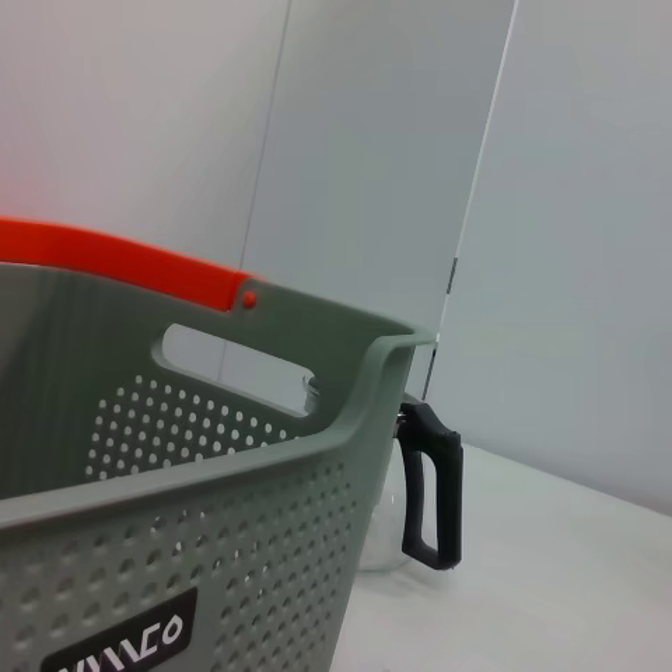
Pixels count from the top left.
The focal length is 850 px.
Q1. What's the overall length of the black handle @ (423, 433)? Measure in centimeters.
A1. 10.8 centimetres

